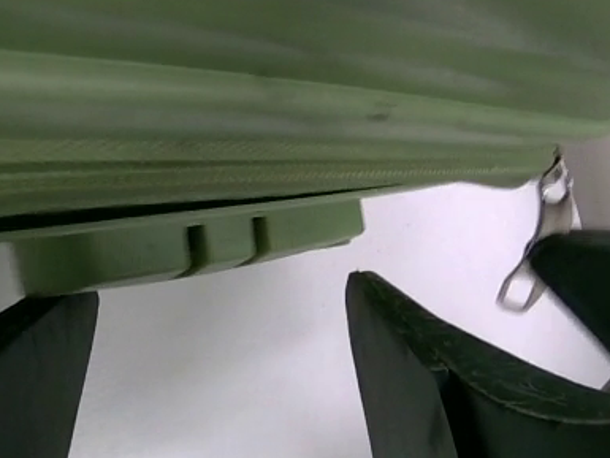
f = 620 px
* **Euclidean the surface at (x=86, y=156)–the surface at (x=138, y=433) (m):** 0.156
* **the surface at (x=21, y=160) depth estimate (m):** 0.071
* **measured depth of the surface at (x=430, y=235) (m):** 0.370
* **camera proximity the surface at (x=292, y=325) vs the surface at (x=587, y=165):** surface at (x=292, y=325)
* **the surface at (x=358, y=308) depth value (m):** 0.138
